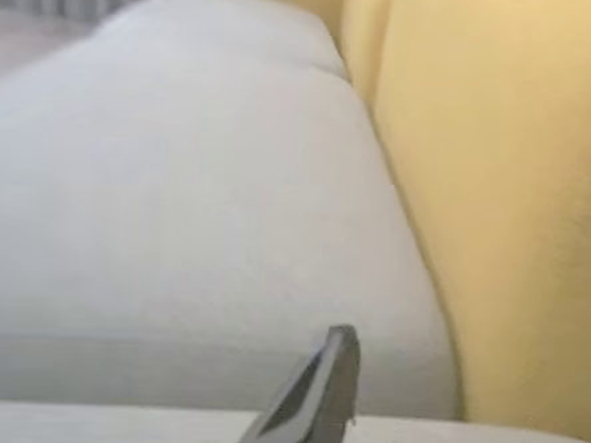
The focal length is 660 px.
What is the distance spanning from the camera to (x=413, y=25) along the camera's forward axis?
3.692 ft

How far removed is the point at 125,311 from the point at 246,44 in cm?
112.7

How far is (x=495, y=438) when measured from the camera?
0.393 meters

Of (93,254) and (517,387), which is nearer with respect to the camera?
(517,387)

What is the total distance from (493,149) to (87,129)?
0.465 meters

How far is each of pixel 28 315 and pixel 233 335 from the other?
0.137 metres

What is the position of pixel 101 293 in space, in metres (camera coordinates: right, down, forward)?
(-0.138, 0.055, 0.536)

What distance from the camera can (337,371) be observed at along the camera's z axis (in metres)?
0.098

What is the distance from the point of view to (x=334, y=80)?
1400mm

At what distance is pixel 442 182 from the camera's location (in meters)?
0.734

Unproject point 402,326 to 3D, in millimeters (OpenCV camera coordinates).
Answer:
(89, 89, 557)

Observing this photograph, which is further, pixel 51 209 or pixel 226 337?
pixel 51 209

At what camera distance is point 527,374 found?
1.590 ft

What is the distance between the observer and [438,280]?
26.92 inches

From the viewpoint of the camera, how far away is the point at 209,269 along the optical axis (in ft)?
1.879

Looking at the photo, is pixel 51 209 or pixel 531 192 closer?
pixel 531 192

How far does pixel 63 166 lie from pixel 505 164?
0.422 m

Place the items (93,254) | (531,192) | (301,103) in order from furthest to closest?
(301,103), (93,254), (531,192)

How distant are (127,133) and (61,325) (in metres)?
0.362

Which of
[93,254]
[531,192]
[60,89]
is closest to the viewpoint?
[531,192]

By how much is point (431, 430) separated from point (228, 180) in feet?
1.368

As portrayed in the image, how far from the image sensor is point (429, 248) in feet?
2.441

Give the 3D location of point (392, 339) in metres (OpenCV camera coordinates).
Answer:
(0.078, 0.098, 0.541)
